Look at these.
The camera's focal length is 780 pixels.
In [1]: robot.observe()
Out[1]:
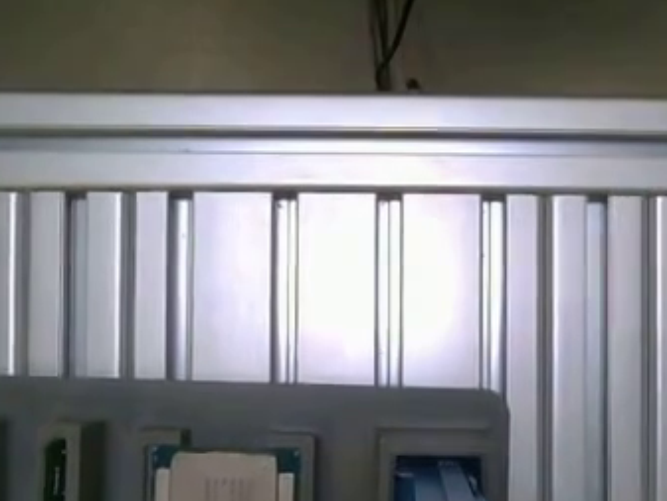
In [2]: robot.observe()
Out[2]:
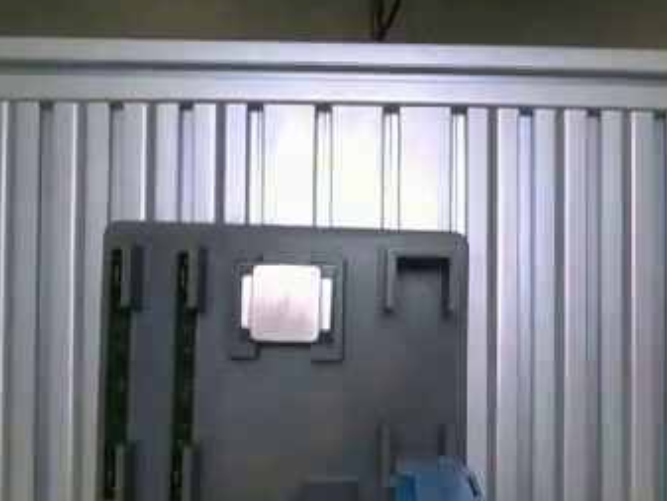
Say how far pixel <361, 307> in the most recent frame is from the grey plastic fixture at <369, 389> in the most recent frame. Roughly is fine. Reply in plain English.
I'd say 46 mm.
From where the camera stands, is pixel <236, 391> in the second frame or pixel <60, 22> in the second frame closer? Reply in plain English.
The closer one is pixel <236, 391> in the second frame.
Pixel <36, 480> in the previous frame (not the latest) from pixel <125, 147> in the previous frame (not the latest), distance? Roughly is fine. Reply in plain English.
About 128 mm, straight-line.
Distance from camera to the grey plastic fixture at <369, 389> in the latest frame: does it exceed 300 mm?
yes
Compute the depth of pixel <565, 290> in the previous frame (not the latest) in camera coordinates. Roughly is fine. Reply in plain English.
293 mm or so.
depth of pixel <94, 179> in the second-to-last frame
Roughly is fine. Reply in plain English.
It's 308 mm away.
